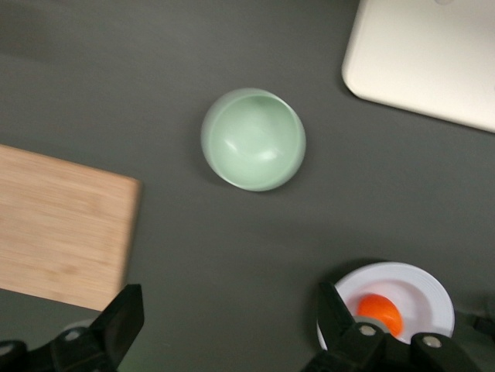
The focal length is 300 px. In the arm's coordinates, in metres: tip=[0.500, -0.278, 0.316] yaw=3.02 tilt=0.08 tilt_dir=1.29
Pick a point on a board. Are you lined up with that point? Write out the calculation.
Board: pixel (67, 213)
Where the gripper would land: (246, 193)
Error right in the picture ≈ -0.287 m
Error up in the picture ≈ -0.025 m
Picture right, in the arm's axes = (cos(yaw), sin(yaw)) = (cos(3.02), sin(3.02)) = (-0.993, 0.121)
Picture up, in the arm's axes = (-sin(yaw), cos(yaw)) = (-0.121, -0.993)
Move = error right * picture right + error up * picture up = -0.287 * (-0.993, 0.121) + (-0.025) * (-0.121, -0.993) = (0.288, -0.010) m
Goal = tip + move = (0.500, -0.278) + (0.288, -0.010) = (0.788, -0.288) m
Distance to move = sqrt(0.288^2 + (-0.010)^2) = 0.288 m
Lined up (within 0.02 m)? 0.288 >= 0.02, so no
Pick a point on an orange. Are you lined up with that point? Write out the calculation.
Orange: pixel (375, 306)
Where the gripper would land: (246, 193)
Error right in the picture ≈ 0.207 m
Error up in the picture ≈ -0.181 m
Picture right, in the arm's axes = (cos(yaw), sin(yaw)) = (cos(3.02), sin(3.02)) = (-0.993, 0.121)
Picture up, in the arm's axes = (-sin(yaw), cos(yaw)) = (-0.121, -0.993)
Move = error right * picture right + error up * picture up = 0.207 * (-0.993, 0.121) + (-0.181) * (-0.121, -0.993) = (-0.184, 0.205) m
Goal = tip + move = (0.500, -0.278) + (-0.184, 0.205) = (0.316, -0.073) m
Distance to move = sqrt((-0.184)^2 + 0.205^2) = 0.275 m
Lined up (within 0.02 m)? 0.275 >= 0.02, so no
